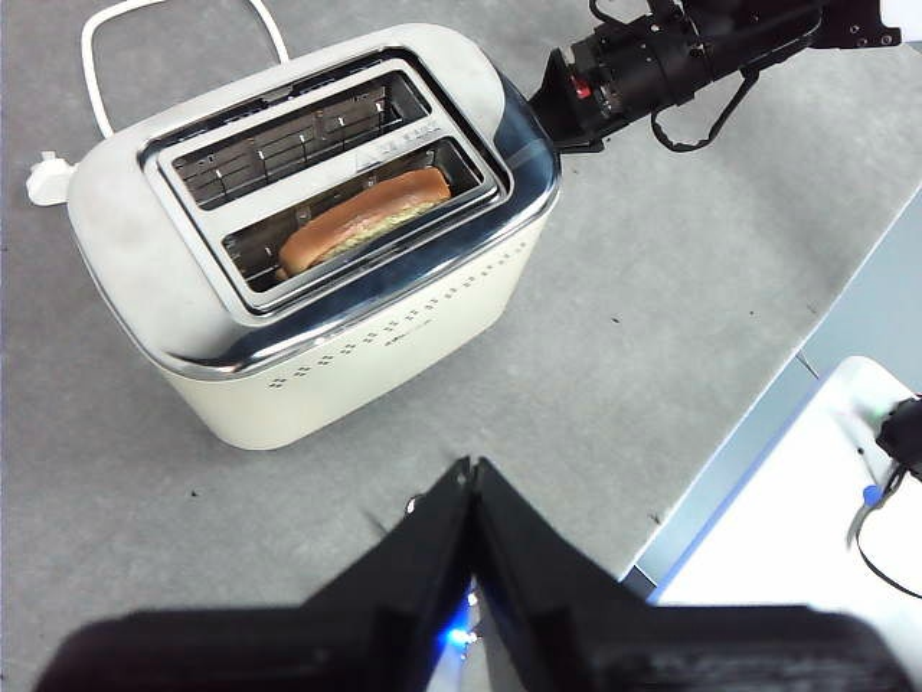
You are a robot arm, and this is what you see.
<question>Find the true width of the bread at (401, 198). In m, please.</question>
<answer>Around 0.021 metres, I'd say.</answer>
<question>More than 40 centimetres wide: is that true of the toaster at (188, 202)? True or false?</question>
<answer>False.</answer>
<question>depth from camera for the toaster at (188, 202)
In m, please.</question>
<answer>Around 0.329 metres.</answer>
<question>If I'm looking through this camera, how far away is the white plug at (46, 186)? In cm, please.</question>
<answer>50.0 centimetres, roughly.</answer>
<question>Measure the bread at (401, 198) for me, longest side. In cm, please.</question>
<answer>I make the bread at (401, 198) about 9.7 centimetres.</answer>
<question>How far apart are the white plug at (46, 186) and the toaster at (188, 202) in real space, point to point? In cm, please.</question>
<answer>roughly 25.5 centimetres</answer>
